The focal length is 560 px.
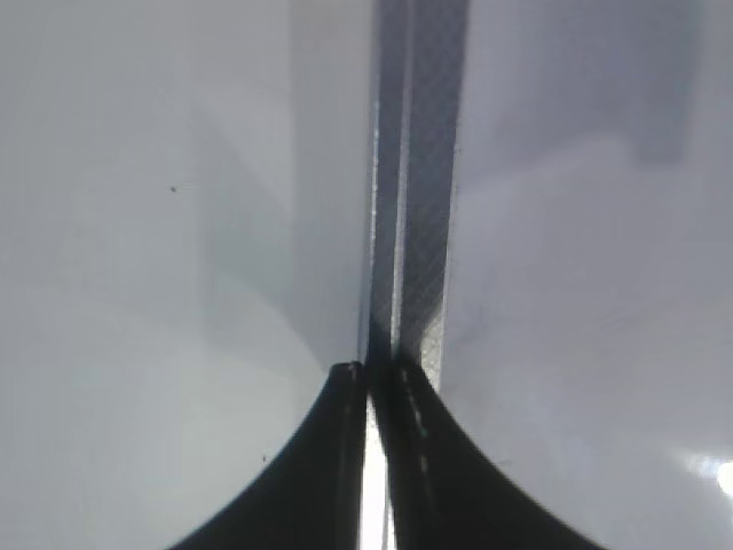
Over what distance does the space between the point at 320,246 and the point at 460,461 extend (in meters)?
0.06

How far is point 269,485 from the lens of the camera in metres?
0.07

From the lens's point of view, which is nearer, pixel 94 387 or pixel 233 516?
pixel 233 516

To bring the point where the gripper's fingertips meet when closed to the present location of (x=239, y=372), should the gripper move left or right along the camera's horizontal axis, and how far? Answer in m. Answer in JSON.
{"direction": "left", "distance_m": 0.033}

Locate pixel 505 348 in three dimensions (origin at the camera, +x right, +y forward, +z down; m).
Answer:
(0.030, 0.123, 0.020)

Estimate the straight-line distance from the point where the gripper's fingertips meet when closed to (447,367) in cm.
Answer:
1.9

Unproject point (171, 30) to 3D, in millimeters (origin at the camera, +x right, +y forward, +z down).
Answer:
(-39, 113, -45)

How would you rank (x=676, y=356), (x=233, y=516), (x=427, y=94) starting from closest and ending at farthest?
(x=233, y=516) → (x=427, y=94) → (x=676, y=356)

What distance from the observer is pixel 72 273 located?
12.6 centimetres

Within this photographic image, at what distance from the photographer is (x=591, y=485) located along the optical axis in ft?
0.44

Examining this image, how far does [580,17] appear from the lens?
112 mm

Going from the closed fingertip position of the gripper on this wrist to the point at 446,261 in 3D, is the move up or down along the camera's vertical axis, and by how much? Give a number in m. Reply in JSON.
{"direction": "up", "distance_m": 0.034}

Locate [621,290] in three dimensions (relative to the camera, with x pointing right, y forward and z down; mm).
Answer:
(56, 124, 8)

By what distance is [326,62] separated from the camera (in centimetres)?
10.9

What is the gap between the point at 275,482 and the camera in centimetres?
7.4

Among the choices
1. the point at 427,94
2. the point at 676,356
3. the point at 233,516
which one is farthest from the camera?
the point at 676,356

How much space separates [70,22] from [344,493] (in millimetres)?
102

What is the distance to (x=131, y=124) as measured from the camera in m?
0.12

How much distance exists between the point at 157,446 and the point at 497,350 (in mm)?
85

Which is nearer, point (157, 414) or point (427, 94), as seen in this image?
point (427, 94)

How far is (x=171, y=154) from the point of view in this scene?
120 millimetres

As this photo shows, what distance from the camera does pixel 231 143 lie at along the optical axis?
4.70 inches

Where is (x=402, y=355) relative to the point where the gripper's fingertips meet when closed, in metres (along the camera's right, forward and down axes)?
(0.005, 0.002, -0.014)

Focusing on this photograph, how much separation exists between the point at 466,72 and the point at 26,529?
0.15m

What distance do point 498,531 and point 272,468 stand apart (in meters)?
0.03

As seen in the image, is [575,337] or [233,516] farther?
[575,337]

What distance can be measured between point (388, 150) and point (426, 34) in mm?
22
